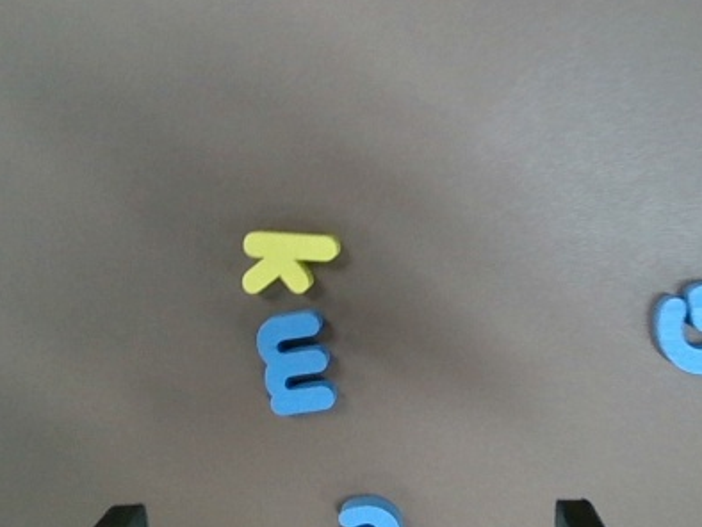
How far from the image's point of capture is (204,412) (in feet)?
0.881

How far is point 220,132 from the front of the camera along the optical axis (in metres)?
0.252

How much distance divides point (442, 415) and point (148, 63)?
0.167m

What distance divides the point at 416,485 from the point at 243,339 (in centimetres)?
8.5

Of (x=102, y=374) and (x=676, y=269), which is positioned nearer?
(x=676, y=269)

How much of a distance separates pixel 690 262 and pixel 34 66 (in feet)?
0.806

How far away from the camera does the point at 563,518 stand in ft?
0.449

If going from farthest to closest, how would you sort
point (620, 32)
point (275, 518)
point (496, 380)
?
point (275, 518), point (496, 380), point (620, 32)

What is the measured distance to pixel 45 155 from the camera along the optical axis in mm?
264

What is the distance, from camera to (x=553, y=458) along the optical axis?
0.248 meters

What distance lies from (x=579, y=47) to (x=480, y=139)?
4.5 cm

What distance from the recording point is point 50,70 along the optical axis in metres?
0.259

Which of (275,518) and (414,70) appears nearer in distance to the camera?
(414,70)

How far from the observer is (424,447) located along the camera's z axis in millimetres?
256

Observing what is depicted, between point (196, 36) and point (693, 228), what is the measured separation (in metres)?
0.186

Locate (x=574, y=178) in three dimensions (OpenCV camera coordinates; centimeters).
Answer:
(7.7, -2.9, 23.3)

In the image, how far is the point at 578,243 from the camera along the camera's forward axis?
236mm

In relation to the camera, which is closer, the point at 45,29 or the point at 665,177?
the point at 665,177

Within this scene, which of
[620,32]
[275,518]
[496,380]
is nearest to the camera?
[620,32]

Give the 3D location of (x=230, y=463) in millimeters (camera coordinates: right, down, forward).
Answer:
(-46, 77, 270)

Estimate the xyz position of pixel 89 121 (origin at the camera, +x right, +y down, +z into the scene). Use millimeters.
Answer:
(-95, -52, 259)

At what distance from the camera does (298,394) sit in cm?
25.2
